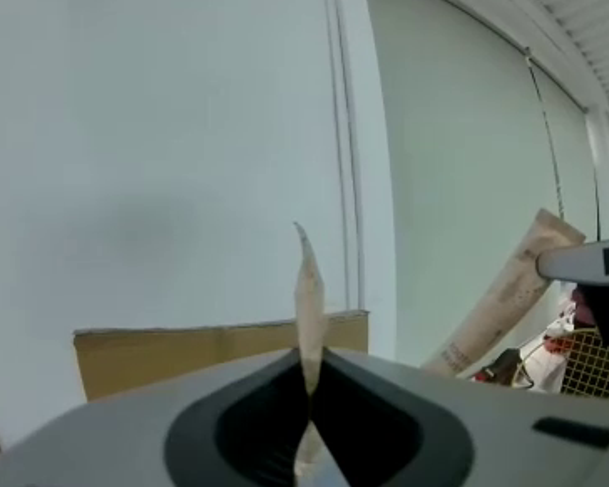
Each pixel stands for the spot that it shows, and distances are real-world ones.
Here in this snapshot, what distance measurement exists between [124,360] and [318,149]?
59.9cm

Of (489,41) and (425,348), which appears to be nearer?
(425,348)

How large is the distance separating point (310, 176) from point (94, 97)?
50.2 centimetres

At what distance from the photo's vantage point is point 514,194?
1067 millimetres

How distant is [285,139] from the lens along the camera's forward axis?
0.52 m

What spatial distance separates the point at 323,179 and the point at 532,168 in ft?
4.91

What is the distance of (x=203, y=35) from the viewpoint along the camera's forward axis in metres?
0.45

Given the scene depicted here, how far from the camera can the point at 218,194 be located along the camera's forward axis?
18.96 inches

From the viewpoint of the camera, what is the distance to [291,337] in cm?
50.0

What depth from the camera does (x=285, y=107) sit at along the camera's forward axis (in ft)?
1.71

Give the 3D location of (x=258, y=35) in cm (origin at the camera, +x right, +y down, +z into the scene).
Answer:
(-11.3, -50.2, 49.6)

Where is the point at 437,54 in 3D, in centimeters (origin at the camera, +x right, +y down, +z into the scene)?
(62.9, -88.4, 92.3)

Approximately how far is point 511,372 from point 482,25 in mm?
2042

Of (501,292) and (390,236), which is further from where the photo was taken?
(390,236)

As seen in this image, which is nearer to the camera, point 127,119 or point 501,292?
point 501,292

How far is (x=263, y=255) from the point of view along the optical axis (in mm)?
513

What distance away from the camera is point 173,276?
1.495 feet
